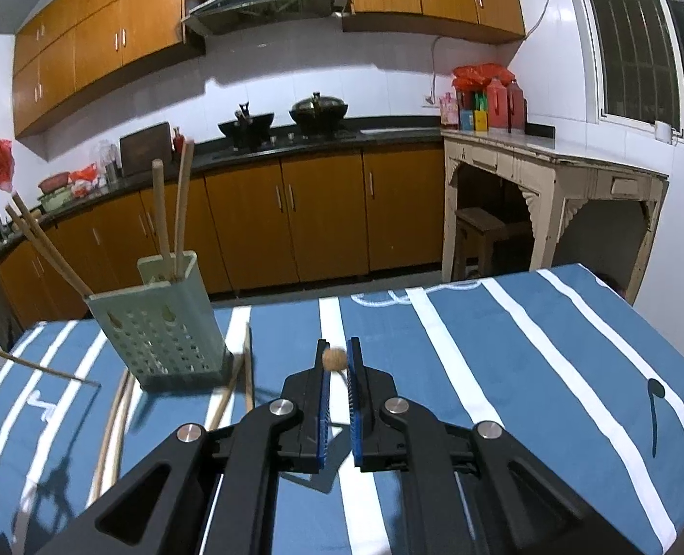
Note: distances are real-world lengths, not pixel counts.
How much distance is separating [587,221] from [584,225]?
0.085ft

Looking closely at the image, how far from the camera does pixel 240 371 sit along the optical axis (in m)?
0.323

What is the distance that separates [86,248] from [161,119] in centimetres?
95.9

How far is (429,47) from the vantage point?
1471 millimetres

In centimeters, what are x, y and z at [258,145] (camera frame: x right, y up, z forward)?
(-43.0, 67.9, 140.0)

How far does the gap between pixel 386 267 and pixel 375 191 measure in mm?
430

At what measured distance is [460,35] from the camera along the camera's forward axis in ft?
4.455

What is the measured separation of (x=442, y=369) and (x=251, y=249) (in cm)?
131.3

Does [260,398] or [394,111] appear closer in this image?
[260,398]

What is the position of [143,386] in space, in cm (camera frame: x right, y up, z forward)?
(-24.4, -13.6, 29.3)

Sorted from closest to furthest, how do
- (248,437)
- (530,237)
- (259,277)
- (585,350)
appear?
(248,437)
(585,350)
(530,237)
(259,277)

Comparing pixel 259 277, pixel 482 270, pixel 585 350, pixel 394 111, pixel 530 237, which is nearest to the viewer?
pixel 585 350

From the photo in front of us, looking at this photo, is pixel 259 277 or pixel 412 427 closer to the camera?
pixel 412 427

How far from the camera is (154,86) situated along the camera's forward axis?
1.384 meters

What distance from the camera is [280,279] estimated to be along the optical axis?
157.9 centimetres

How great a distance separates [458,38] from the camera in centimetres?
142.9

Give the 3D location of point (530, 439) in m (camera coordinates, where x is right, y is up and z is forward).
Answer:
(0.176, -0.152, 0.208)

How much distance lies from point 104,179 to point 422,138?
6.848ft

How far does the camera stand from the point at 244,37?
1.338 meters

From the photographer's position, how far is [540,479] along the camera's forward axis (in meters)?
0.043

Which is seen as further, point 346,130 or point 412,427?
point 346,130

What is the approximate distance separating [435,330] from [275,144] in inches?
50.50

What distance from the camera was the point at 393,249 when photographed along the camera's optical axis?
1.554 m
